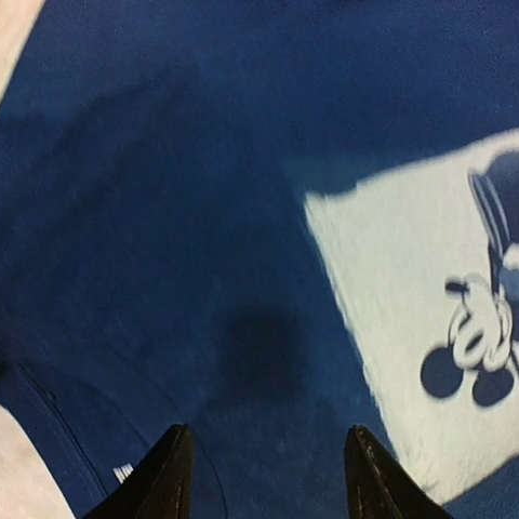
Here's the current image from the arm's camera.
Operator: The gripper needs to line up with the T-shirt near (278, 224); what side-to-side move does that take in centimeters? Digits only. Use signs: + is right.
Robot: 0.4
Operator: Estimate the distance between the camera and the T-shirt. Use centimeters. Digits only.
Robot: 16.2
Operator: Would you say the end effector should go up or down, in its camera view, to point directly at the T-shirt?
Robot: up
